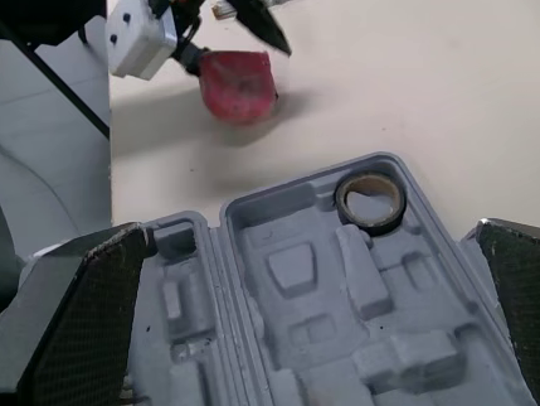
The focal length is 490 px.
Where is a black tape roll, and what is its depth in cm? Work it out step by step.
Position in the image: (368, 183)
Opposite edges: (337, 186), (402, 215)
Apparent span = √((402 − 337)² + (215 − 186)²) = 71 px
True span ≈ 4.4 cm
Distance from the camera = focal length × true span ÷ apparent span = 490 × 4.4 ÷ 71 = 30.4 cm
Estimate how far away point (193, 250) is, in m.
0.313
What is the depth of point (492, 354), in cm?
23.9
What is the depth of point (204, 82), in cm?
36.7
